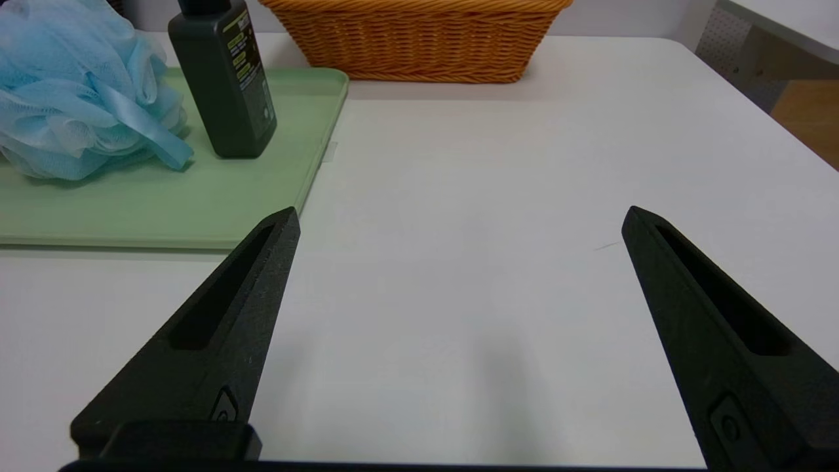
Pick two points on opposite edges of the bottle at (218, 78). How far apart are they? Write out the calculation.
Actual span ~ 5.6 cm
Endpoints: (189, 87), (262, 65)
Span in pixels = sqrt((262 - 189)**2 + (87 - 65)**2) = 76 px
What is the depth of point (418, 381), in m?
0.201
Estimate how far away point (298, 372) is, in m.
0.206
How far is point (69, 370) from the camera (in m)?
0.205
